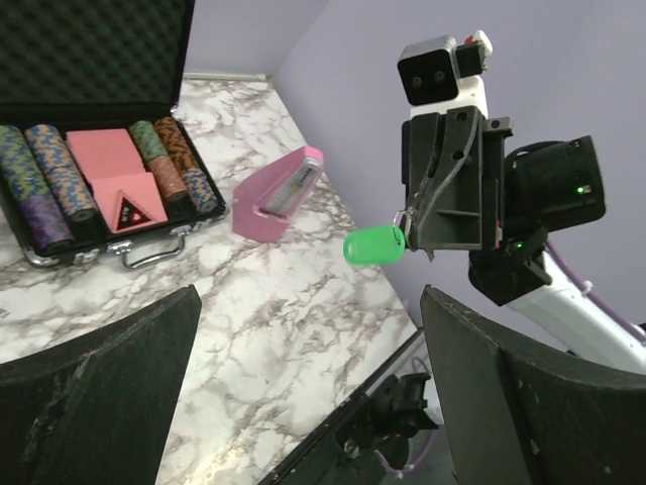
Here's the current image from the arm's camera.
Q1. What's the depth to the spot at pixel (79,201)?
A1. Roughly 52.1 cm

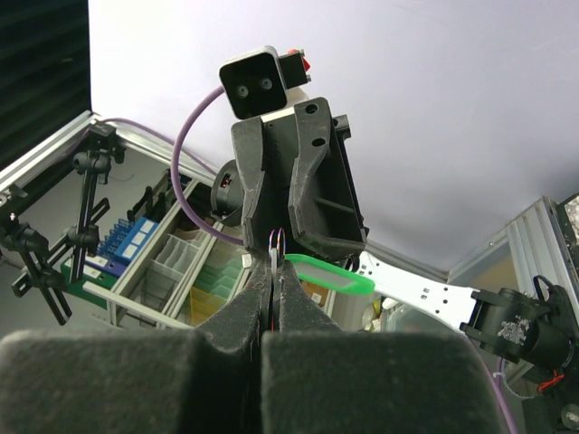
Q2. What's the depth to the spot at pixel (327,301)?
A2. Roughly 242.0 cm

